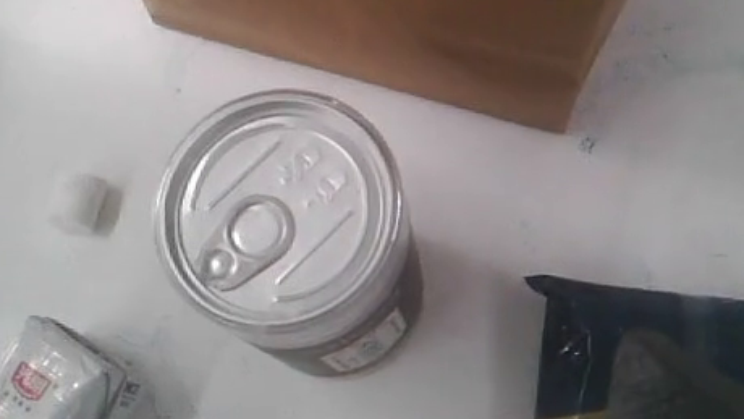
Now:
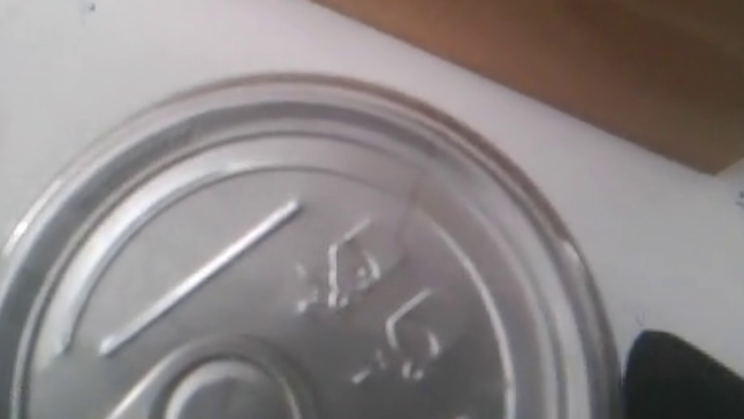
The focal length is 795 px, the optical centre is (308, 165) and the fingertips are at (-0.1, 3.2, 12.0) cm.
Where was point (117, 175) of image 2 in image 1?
[204, 141]
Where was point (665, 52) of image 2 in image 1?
[488, 62]
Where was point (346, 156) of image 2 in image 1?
[294, 120]
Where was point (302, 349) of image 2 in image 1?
[283, 196]
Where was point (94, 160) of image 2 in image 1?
[193, 137]
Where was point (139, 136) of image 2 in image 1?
[209, 125]
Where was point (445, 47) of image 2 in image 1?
[389, 81]
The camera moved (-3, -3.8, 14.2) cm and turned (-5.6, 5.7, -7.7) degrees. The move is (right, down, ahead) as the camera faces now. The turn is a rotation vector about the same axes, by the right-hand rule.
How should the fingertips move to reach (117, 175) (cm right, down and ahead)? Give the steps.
Match in image 1: (204, 141)
Lens distortion: small
Without the rotation = (204, 141) rotated by (5.6, -5.7, 7.7) degrees = (131, 42)
Parallax in y = 42 - 175 = -133 px
Pixels from centre = 42 - 165 = -123 px
Depth = (focal length * move down - pixels from centre * move ahead) / parallax = (795 * (-3.8) - (-123) * 14.2) / (-133) = (-3021 - (-1746.6)) / (-133) = -1274.4 / (-133) = 9.6 cm
Right of the camera = (x - centre x) * depth / focal length = (117 - 308) * 9.6 / 795 = -2.3 cm
Down from the camera = (y - centre y) * depth / focal length = (175 - 165) * 9.6 / 795 = 0.1 cm
Offset = (right, down, depth) - fingertips = (-2.3, 0.1, 9.6) - (-0.1, 3.2, 12.0) = (-2.2, -3.1, -2.4) cm
Between the fingers? no
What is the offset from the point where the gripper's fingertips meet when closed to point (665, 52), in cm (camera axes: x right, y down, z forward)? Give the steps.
Match in image 1: (488, 62)
Lens distortion: small
Without the rotation = (488, 62) rotated by (5.6, -5.7, 7.7) degrees = (426, 4)
Parallax in x = 426 - 665 = -239 px
Pixels from centre = 426 - 308 = 118 px
Depth = (focal length * move right - pixels from centre * move ahead) / parallax = (795 * (-3) - 118 * 14.2) / (-239) = (-2385 - 1675.6) / (-239) = -4060.6 / (-239) = 17.0 cm
Right of the camera = (x - centre x) * depth / focal length = (665 - 308) * 17.0 / 795 = 7.6 cm
Down from the camera = (y - centre y) * depth / focal length = (52 - 165) * 17.0 / 795 = -2.4 cm
Offset = (right, down, depth) - fingertips = (7.6, -2.4, 17.0) - (-0.1, 3.2, 12.0) = (7.7, -5.6, 5.0) cm
Between the fingers? no
